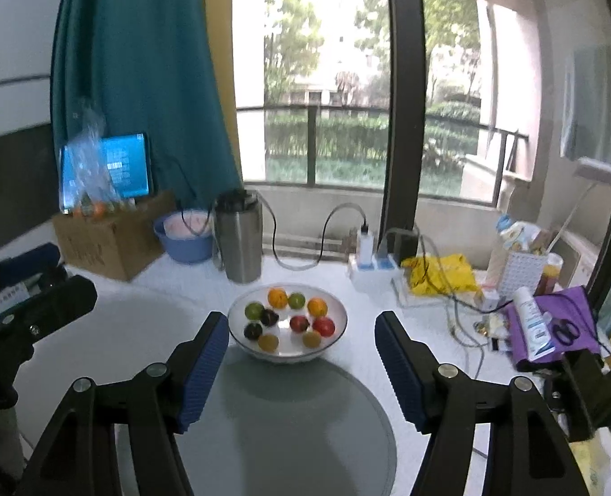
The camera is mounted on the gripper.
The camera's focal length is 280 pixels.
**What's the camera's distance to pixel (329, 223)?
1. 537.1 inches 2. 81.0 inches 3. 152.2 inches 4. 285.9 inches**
2

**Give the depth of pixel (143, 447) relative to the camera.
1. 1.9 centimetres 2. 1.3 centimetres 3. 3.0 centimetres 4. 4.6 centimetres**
4

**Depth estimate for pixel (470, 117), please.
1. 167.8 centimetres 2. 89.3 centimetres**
1

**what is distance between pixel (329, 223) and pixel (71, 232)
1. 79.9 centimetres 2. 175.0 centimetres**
2

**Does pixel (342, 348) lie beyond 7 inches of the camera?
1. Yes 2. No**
1

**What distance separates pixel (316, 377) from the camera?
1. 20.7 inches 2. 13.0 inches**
2

